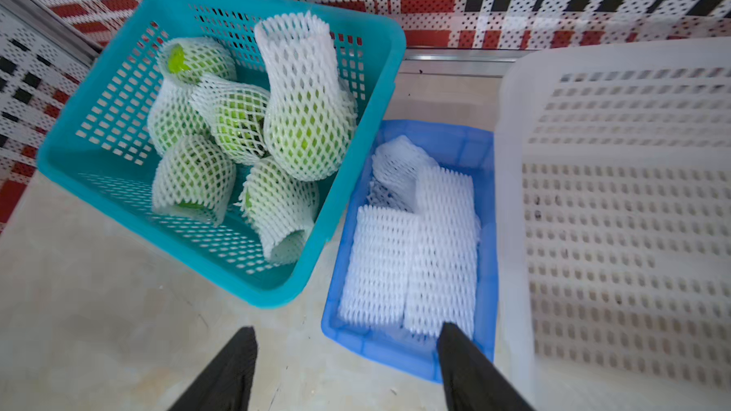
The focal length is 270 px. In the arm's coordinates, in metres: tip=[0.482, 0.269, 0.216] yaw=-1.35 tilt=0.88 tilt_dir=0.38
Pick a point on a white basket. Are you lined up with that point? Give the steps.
White basket: at (625, 202)
Where the gripper would land if it went straight down: (377, 327)
Offset right in the picture ~ 0.240 m
Offset up in the picture ~ 0.103 m
Picture right, in the arm's axes = (cos(yaw), sin(yaw)) = (cos(-1.35), sin(-1.35)) = (0.219, -0.976)
Picture up, in the arm's axes = (-sin(yaw), cos(yaw)) = (0.976, 0.219)
Move = offset right * picture right + offset up * picture up = 0.240 * (0.219, -0.976) + 0.103 * (0.976, 0.219) = (0.153, -0.212) m
Goal = tip + move = (0.482, 0.269) + (0.153, -0.212) = (0.635, 0.057) m
Distance to move = sqrt(0.153**2 + (-0.212)**2) = 0.261 m
Lined up (within 0.02 m)? 0.261 >= 0.02, so no
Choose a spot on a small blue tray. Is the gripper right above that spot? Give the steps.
Small blue tray: at (370, 349)
Where the gripper would land if it went straight down: (377, 327)
Offset right in the picture ~ -0.004 m
Offset up in the picture ~ -0.014 m
Picture right, in the arm's axes = (cos(yaw), sin(yaw)) = (cos(-1.35), sin(-1.35)) = (0.219, -0.976)
Picture up, in the arm's axes = (-sin(yaw), cos(yaw)) = (0.976, 0.219)
Move = offset right * picture right + offset up * picture up = -0.004 * (0.219, -0.976) + (-0.014) * (0.976, 0.219) = (-0.015, 0.001) m
Goal = tip + move = (0.482, 0.269) + (-0.015, 0.001) = (0.467, 0.270) m
Distance to move = sqrt((-0.015)**2 + 0.001**2) = 0.015 m
Lined up (within 0.02 m)? 0.015 < 0.02, so yes
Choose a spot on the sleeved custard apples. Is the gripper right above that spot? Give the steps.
Sleeved custard apples: at (307, 118)
Where the gripper would land if it went straight down: (377, 327)
Offset right in the picture ~ -0.040 m
Offset up in the picture ~ 0.139 m
Picture right, in the arm's axes = (cos(yaw), sin(yaw)) = (cos(-1.35), sin(-1.35)) = (0.219, -0.976)
Picture up, in the arm's axes = (-sin(yaw), cos(yaw)) = (0.976, 0.219)
Move = offset right * picture right + offset up * picture up = -0.040 * (0.219, -0.976) + 0.139 * (0.976, 0.219) = (0.127, 0.069) m
Goal = tip + move = (0.482, 0.269) + (0.127, 0.069) = (0.609, 0.338) m
Distance to move = sqrt(0.127**2 + 0.069**2) = 0.145 m
Lined up (within 0.02 m)? 0.145 >= 0.02, so no
